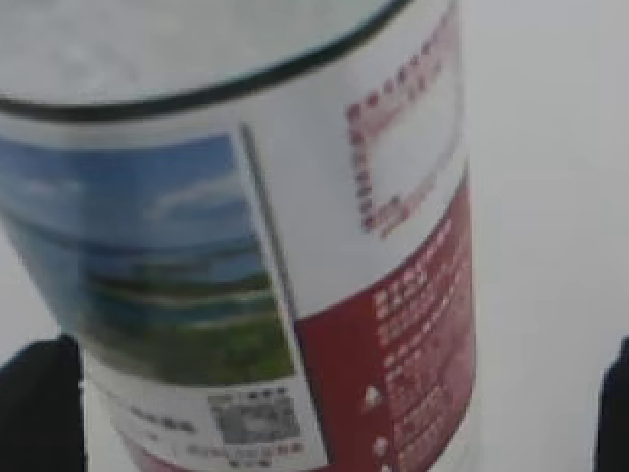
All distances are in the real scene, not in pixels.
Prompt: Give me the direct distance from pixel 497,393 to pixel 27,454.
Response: Approx. 110 mm.

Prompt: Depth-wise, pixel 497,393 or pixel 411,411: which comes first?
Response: Pixel 411,411.

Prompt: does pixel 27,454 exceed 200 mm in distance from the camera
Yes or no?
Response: No.

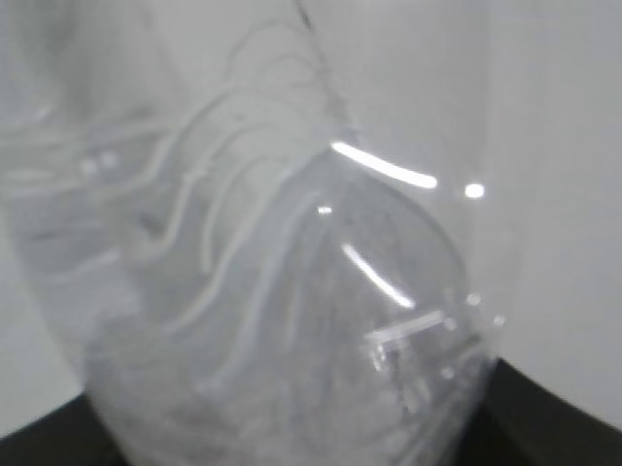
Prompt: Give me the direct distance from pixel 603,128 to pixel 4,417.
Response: Approx. 390 mm.

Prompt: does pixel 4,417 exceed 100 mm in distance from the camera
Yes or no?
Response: Yes.

